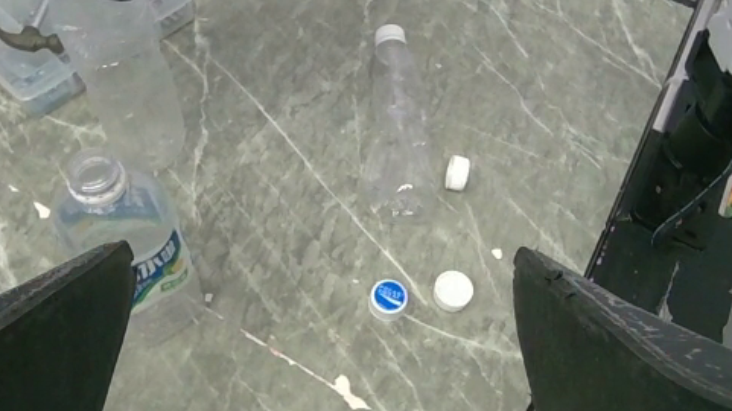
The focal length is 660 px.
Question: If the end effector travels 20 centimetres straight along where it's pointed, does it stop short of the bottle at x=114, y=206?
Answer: no

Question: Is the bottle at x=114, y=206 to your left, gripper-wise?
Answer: yes

